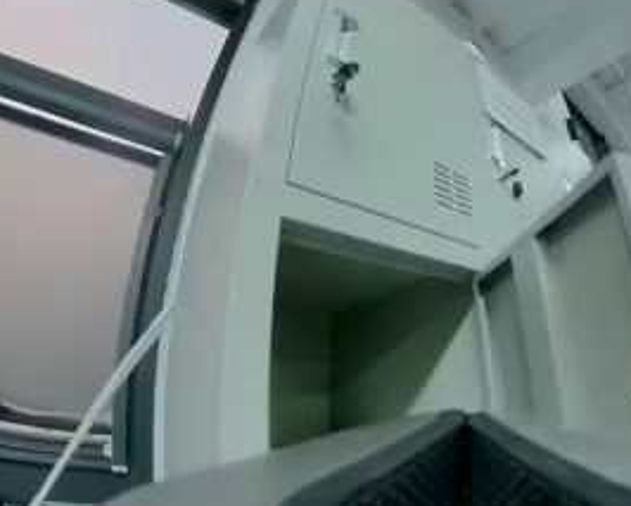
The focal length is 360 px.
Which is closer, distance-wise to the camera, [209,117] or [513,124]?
[513,124]

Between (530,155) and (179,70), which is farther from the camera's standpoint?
(179,70)

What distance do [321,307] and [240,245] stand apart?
1.394 feet

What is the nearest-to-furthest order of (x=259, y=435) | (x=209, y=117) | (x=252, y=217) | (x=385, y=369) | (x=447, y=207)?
(x=259, y=435)
(x=252, y=217)
(x=447, y=207)
(x=385, y=369)
(x=209, y=117)

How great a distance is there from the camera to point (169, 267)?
2.898 feet

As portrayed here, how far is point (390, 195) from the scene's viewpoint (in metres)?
0.355

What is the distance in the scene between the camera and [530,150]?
1.873 feet

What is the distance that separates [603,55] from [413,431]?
189.0 centimetres

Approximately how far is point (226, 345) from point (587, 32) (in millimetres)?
1840

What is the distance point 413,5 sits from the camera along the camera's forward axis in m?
0.521

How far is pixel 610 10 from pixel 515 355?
173.2cm

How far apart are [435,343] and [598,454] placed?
41.4 centimetres

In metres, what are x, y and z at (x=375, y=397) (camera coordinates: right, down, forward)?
(0.084, 0.230, 0.553)

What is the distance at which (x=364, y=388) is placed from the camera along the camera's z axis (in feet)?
1.923

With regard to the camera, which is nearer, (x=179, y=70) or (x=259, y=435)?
(x=259, y=435)

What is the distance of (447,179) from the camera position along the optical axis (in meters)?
0.410

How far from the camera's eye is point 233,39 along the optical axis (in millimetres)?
1176

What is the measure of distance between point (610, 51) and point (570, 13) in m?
0.292

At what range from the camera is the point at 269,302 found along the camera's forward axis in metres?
0.265

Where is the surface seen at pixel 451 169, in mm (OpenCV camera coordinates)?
(165, -106, 421)

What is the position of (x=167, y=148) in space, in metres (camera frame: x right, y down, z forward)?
(-0.408, -0.269, 0.996)

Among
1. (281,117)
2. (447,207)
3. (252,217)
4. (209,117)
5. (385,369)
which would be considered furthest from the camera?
(209,117)

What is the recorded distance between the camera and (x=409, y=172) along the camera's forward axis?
37.9cm
